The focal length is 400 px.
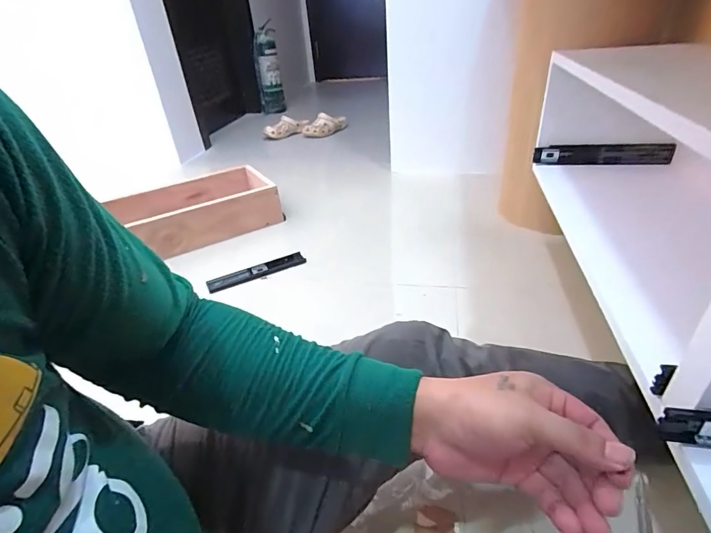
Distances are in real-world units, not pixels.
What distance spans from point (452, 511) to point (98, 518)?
42.5 centimetres

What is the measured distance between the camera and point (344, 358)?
33.0cm

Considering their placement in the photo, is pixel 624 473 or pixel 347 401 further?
pixel 347 401

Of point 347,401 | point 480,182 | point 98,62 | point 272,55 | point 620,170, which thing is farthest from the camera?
point 272,55

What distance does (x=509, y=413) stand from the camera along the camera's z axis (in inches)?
10.64

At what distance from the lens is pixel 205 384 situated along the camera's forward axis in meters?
0.32

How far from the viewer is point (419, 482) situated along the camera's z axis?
54.5 centimetres

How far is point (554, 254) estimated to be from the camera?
1.01 metres

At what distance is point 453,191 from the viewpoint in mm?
1506

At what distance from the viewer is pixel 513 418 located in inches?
10.55

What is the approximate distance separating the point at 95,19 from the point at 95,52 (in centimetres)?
12.5

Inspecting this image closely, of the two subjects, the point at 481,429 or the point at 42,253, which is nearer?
the point at 42,253

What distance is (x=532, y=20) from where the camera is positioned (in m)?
1.11

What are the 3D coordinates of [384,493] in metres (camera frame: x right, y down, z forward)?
(0.039, 0.304, 0.540)

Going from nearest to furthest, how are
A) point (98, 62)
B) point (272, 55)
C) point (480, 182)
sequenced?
point (480, 182)
point (98, 62)
point (272, 55)

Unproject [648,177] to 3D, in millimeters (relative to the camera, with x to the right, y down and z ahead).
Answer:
(623, -189, 852)

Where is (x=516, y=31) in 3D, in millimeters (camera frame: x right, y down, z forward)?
(486, -707, 1215)

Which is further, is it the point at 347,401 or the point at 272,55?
the point at 272,55

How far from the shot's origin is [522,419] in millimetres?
266

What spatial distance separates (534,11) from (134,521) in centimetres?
132.6

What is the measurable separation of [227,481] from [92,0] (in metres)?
1.97

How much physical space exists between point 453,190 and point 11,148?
4.720ft

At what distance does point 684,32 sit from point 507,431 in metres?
1.16
